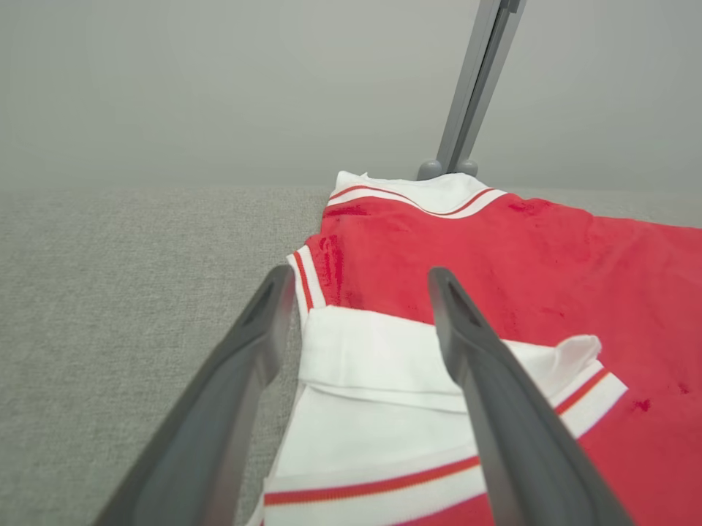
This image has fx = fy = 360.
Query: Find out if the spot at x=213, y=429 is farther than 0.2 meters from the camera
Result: No
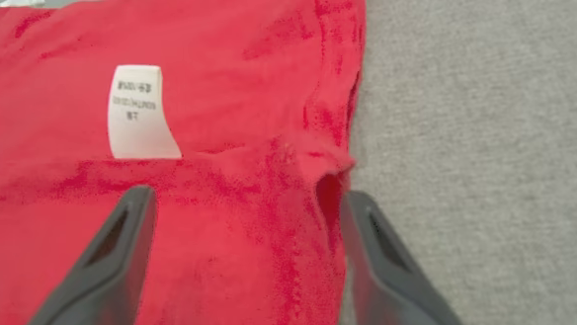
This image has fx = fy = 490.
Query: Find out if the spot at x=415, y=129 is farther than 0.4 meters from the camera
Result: No
